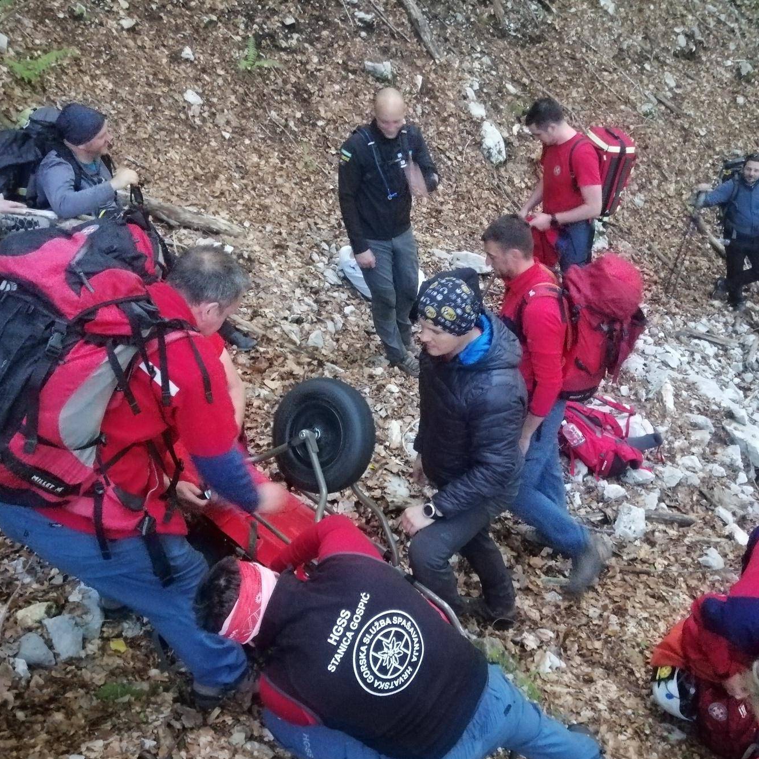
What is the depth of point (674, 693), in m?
4.766
